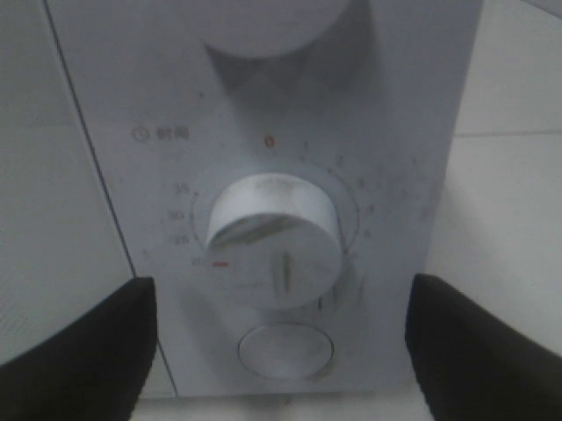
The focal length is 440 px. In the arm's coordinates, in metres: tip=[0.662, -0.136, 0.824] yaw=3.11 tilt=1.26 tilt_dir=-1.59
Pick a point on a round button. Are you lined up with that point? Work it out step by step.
Round button: at (286, 350)
Going straight down, the gripper lands at: (281, 307)
Gap right in the image ~ 0.001 m
Gap up in the image ~ 0.017 m (measured in the arm's xy plane; from this camera angle, the point appears below the landing spot)
Image right, in the arm's axes = (cos(yaw), sin(yaw)) = (cos(3.11), sin(3.11)) = (-1.000, 0.032)
Image up, in the arm's axes = (-sin(yaw), cos(yaw)) = (-0.032, -1.000)
Move = gap right * image right + gap up * image up = 0.001 * (-1.000, 0.032) + 0.017 * (-0.032, -1.000) = (-0.002, -0.017) m
Target = tip + move = (0.662, -0.136) + (-0.002, -0.017) = (0.660, -0.153) m
Length of the move = sqrt((-0.002)**2 + (-0.017)**2) = 0.017 m
Lined up (within 0.02 m)? 0.017 < 0.02, so yes
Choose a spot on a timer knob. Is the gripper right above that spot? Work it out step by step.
Timer knob: at (271, 241)
Going straight down, the gripper lands at: (281, 307)
Gap right in the image ~ -0.002 m
Gap up in the image ~ 0.005 m
Image right, in the arm's axes = (cos(yaw), sin(yaw)) = (cos(3.11), sin(3.11)) = (-1.000, 0.032)
Image up, in the arm's axes = (-sin(yaw), cos(yaw)) = (-0.032, -1.000)
Move = gap right * image right + gap up * image up = -0.002 * (-1.000, 0.032) + 0.005 * (-0.032, -1.000) = (0.002, -0.005) m
Target = tip + move = (0.662, -0.136) + (0.002, -0.005) = (0.664, -0.141) m
Length of the move = sqrt(0.002**2 + (-0.005)**2) = 0.005 m
Lined up (within 0.02 m)? 0.005 < 0.02, so yes
